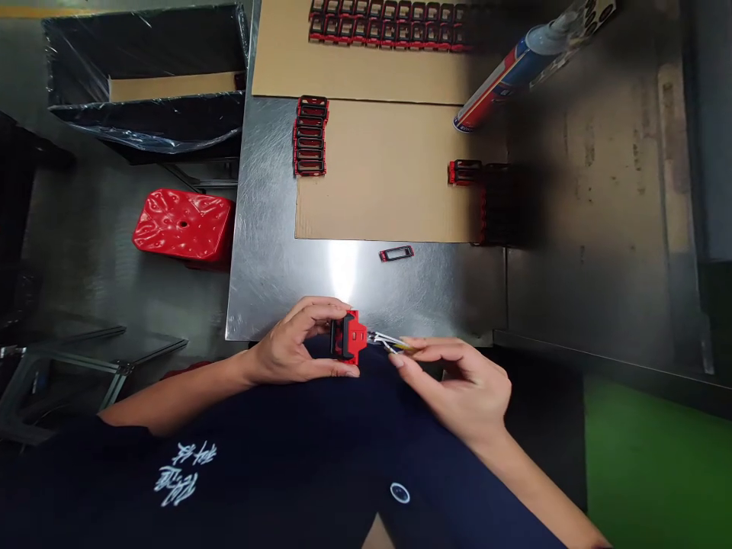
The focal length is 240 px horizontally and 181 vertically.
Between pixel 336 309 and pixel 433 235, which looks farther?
pixel 433 235

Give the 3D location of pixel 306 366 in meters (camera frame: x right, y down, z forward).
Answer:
(-0.056, 0.115, 0.225)

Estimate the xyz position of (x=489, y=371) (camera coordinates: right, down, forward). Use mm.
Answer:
(100, 107, 229)

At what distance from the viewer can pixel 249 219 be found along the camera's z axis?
1.527 ft

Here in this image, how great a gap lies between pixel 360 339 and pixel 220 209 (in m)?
0.810

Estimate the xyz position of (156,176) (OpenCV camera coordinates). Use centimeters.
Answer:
(-106.3, -67.1, 103.3)

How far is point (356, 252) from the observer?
19.91 inches

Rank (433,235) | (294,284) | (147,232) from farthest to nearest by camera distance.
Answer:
(147,232)
(433,235)
(294,284)

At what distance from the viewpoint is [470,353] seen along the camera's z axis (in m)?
0.231

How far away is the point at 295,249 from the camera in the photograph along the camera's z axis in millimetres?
478

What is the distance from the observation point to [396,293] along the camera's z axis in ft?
1.722

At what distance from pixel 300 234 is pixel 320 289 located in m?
0.157

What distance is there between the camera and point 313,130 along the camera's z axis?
1.559 ft

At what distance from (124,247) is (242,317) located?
124.8 cm

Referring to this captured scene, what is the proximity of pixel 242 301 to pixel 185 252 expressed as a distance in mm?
491

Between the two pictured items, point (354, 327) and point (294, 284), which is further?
point (294, 284)

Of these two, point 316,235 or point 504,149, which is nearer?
point 316,235

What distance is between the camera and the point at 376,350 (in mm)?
251

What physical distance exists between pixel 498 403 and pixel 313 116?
66.6cm

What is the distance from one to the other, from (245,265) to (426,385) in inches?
16.09

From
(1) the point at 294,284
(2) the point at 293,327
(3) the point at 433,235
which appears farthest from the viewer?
(3) the point at 433,235

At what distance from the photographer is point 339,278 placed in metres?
0.499

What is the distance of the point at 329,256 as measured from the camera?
0.495 metres
